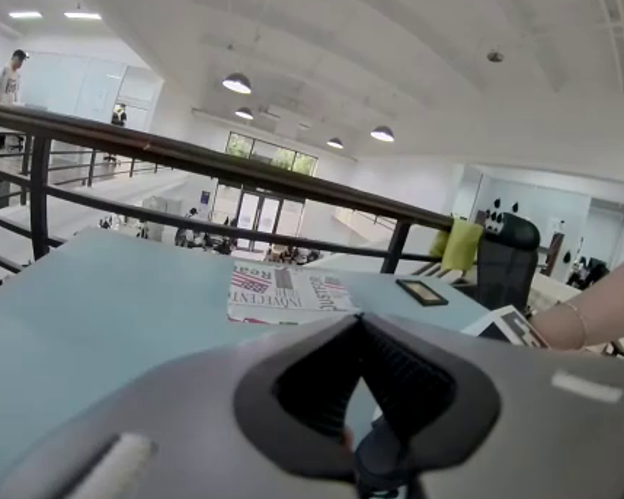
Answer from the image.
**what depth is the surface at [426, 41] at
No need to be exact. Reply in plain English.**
It's roughly 7 ft from the lens.

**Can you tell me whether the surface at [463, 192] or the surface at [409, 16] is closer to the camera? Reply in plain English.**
The surface at [409, 16], by the look of it.

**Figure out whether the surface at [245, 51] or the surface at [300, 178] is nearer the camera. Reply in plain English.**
The surface at [300, 178] is nearer.

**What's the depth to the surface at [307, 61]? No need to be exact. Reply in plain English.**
Close to 11 ft.

